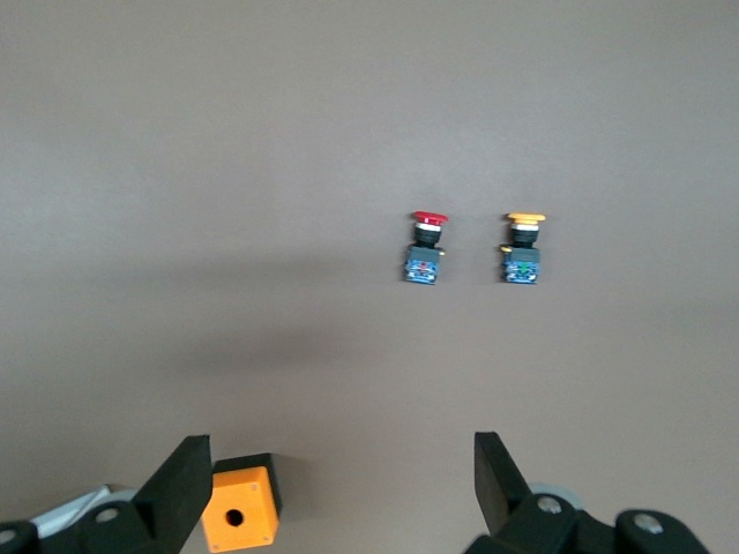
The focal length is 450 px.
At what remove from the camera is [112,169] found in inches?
19.80

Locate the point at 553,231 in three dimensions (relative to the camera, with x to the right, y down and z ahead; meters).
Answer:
(0.207, -0.054, 0.509)

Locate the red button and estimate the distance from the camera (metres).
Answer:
[425, 248], 0.486 metres

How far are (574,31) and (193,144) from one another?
0.435 metres

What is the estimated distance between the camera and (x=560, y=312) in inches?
20.55

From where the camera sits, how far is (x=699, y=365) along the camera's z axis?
1.738ft

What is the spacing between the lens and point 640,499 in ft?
1.820

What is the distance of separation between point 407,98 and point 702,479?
0.585 m

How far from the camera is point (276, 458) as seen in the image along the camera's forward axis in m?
0.551

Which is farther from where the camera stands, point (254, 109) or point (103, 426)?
point (103, 426)

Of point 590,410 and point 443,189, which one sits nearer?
point 443,189

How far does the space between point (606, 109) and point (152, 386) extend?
0.615 metres

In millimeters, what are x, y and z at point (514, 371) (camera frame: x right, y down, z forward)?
(170, 110, 533)

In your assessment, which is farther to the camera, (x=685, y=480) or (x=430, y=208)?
(x=685, y=480)

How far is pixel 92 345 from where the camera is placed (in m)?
0.532

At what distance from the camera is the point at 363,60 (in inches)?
19.07

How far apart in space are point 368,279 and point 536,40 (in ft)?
1.046

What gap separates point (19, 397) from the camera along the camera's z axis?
1.775 feet
